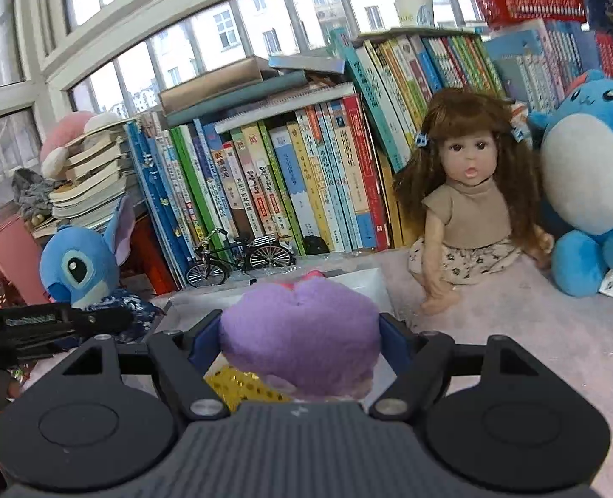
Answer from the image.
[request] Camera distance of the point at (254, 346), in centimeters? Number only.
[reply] 12.3
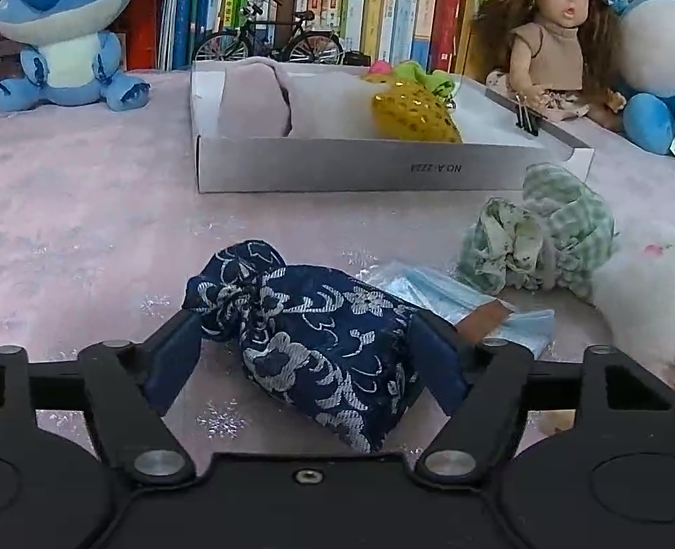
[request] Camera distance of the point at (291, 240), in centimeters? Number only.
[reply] 25.7
